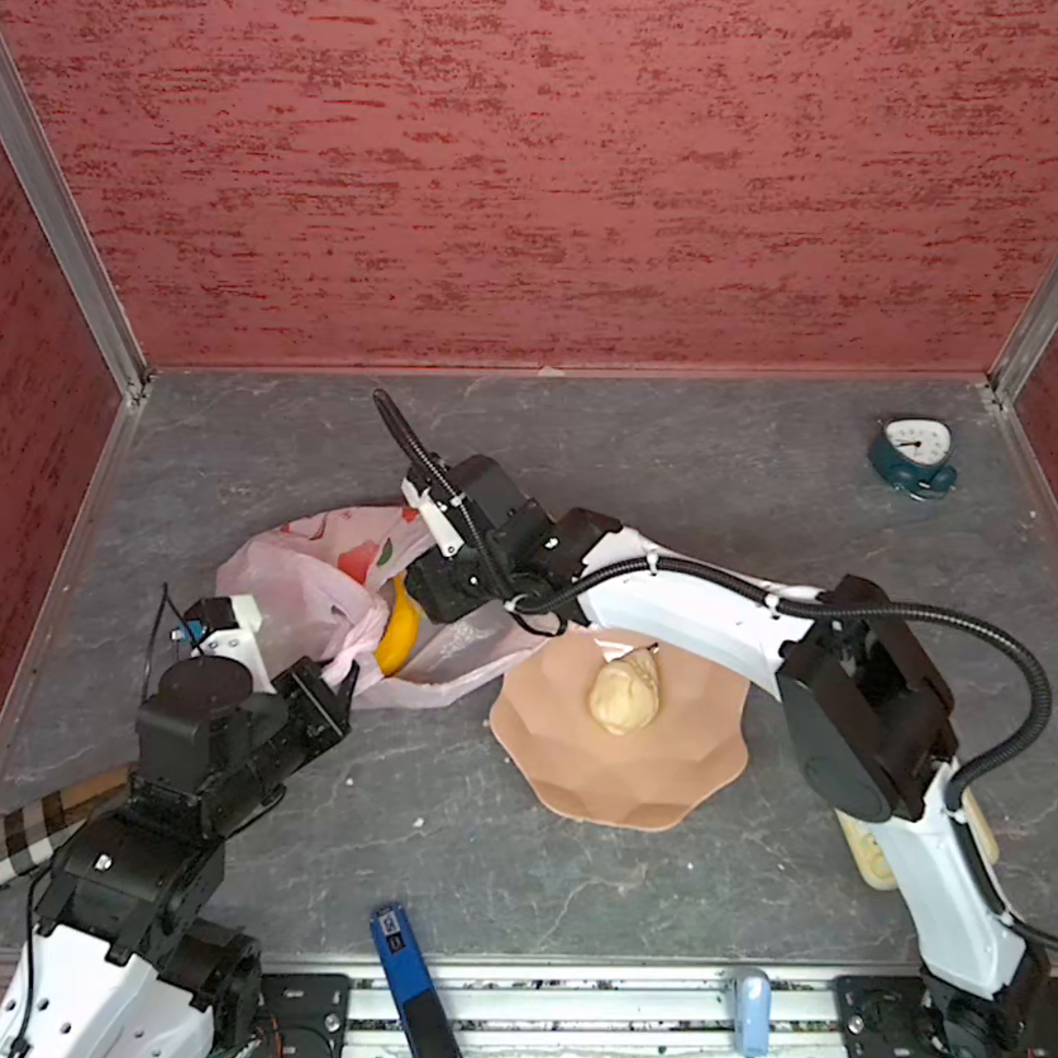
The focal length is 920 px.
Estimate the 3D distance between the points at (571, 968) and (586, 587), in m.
0.386
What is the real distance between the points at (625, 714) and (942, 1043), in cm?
35.9
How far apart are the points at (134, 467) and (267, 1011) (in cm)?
65.8
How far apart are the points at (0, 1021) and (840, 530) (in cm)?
90.8
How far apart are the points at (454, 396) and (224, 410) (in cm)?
30.2
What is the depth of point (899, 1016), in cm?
75.5
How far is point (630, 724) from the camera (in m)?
0.879
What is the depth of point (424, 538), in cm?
85.4
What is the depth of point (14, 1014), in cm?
48.6
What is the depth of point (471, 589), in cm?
81.1
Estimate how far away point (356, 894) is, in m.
0.826
